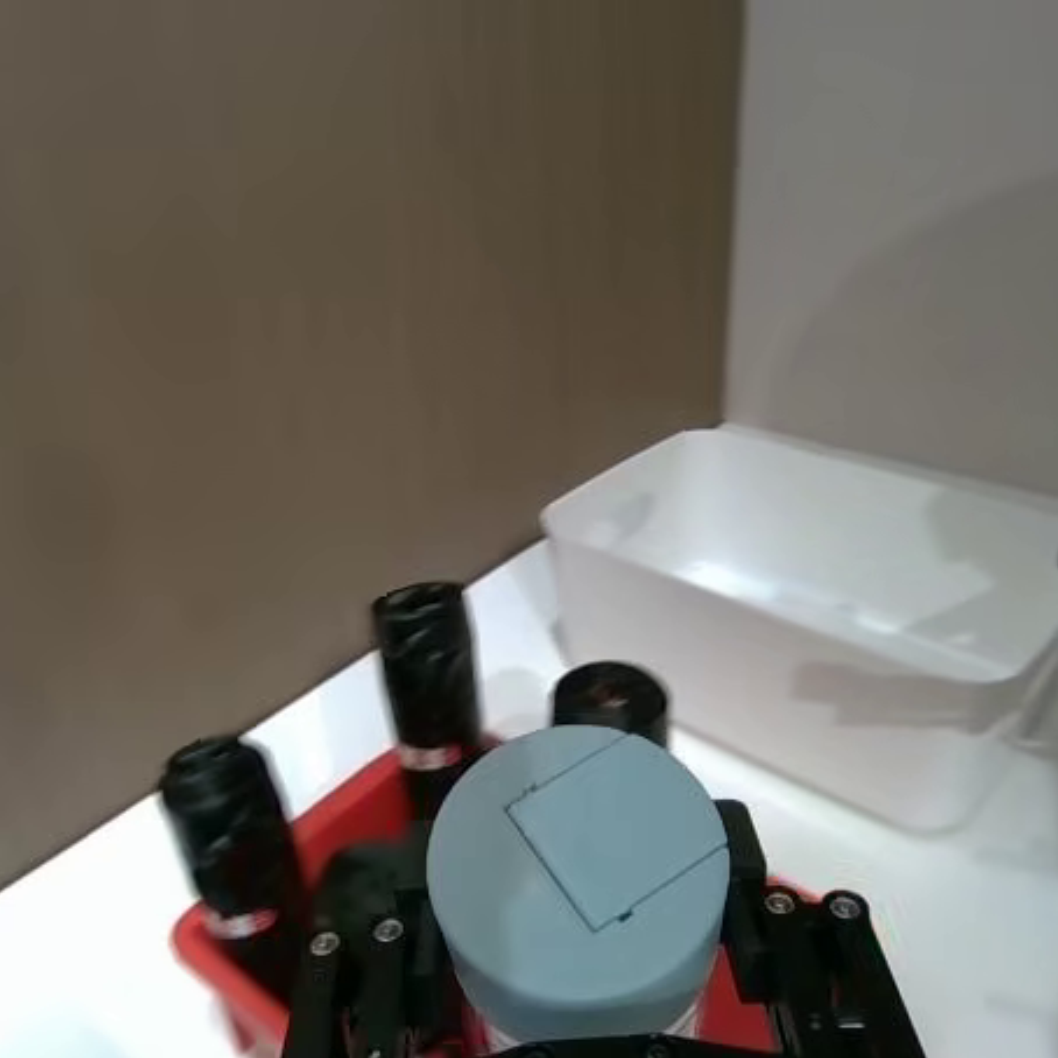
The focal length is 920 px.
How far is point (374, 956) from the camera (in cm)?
15.3
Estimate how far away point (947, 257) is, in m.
0.805
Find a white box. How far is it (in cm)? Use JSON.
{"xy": [870, 595], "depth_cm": 66.6}
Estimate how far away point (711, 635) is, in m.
0.521
